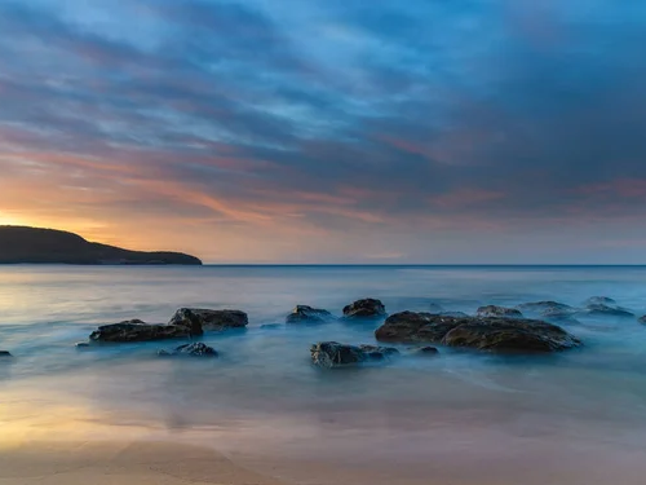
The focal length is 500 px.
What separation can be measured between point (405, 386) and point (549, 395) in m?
2.96

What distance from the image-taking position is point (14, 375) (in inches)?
502

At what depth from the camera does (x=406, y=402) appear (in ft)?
31.3

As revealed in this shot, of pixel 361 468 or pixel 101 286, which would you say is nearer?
pixel 361 468

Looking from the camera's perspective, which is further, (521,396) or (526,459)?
(521,396)

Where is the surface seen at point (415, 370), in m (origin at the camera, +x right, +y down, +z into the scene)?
(2.31, 3.20, 12.35)

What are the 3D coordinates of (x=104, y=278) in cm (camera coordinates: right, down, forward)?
(-3349, 558, 7813)

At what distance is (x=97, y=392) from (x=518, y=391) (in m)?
8.94

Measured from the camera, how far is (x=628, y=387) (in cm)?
1071

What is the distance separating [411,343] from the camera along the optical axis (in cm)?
1625

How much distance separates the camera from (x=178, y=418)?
8901mm

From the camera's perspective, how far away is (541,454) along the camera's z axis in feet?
22.0

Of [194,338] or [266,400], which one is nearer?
[266,400]

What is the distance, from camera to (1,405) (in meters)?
9.98

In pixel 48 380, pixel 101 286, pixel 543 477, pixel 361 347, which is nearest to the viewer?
pixel 543 477

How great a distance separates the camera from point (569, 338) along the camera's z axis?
616 inches

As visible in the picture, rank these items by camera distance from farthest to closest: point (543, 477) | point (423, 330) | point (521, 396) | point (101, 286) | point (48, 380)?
point (101, 286), point (423, 330), point (48, 380), point (521, 396), point (543, 477)

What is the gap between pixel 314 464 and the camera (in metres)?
6.44

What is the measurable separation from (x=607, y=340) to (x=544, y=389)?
8.45 metres

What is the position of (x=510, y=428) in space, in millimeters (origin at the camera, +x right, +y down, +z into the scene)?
(3037, 3009, 7904)

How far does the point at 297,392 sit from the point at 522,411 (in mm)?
4523

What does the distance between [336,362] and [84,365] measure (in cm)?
688

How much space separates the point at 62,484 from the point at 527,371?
1010 centimetres
